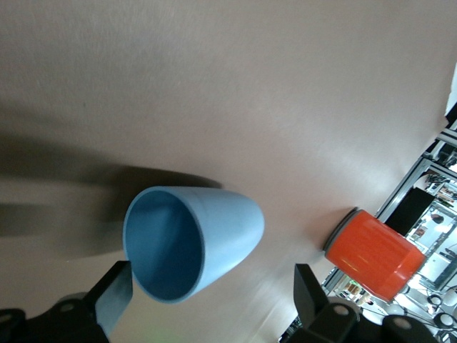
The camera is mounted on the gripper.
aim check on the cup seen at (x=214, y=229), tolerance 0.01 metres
no

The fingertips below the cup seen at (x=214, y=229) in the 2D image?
Yes.

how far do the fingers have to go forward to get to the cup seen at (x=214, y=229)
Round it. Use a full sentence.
The approach-axis offset between the TCP and the cup seen at (x=214, y=229) is 2 centimetres.

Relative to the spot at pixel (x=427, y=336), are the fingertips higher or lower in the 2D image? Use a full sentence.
The fingertips are higher in the 2D image.

